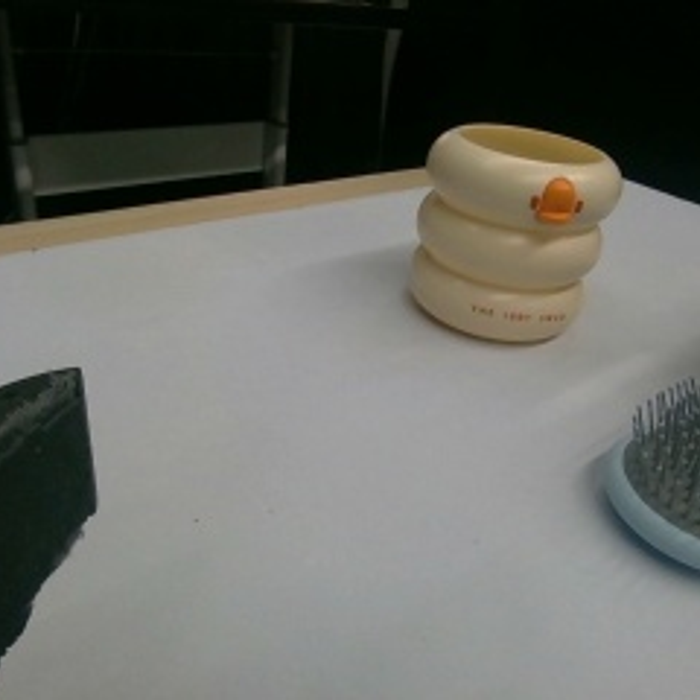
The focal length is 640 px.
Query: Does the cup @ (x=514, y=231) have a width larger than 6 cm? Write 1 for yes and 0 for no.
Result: 1
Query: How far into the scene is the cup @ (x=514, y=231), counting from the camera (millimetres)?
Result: Approximately 317 mm
